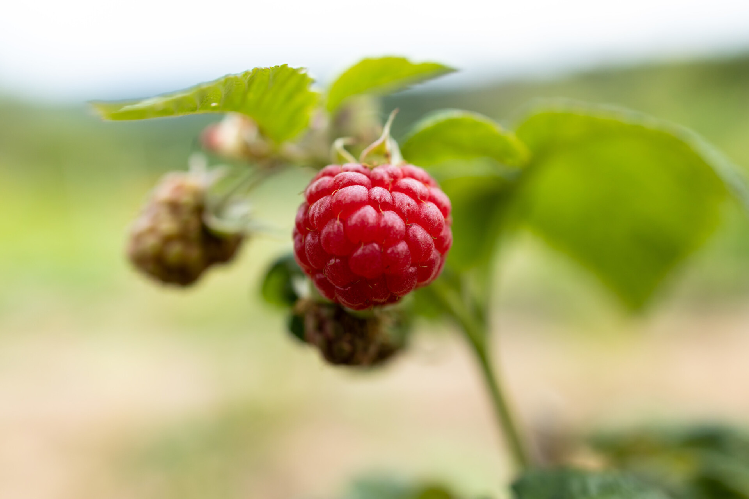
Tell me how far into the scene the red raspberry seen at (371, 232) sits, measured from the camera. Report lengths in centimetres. 9.2 cm
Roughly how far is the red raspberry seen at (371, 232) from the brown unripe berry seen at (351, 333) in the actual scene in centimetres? 2.2 cm
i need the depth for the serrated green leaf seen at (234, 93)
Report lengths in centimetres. 9.8 cm
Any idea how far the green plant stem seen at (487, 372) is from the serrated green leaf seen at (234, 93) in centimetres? 6.3 cm
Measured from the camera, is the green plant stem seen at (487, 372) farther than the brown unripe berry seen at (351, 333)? Yes
